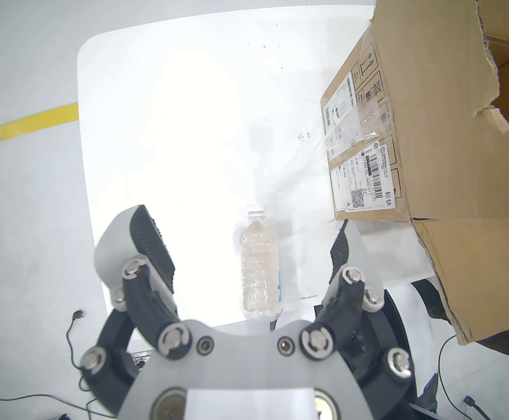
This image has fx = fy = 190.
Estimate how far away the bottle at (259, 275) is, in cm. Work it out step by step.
Actual size ≈ 16.9 cm
Edges: (256, 206), (262, 320)
Size in pixels = √((262 - 256)² + (320 - 206)²) = 114 px
Depth = focal length × actual size / size in pixels = 190 × 16.9 / 114 = 28.2 cm
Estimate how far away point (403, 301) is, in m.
0.67
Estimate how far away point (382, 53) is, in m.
0.19
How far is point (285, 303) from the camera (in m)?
0.35
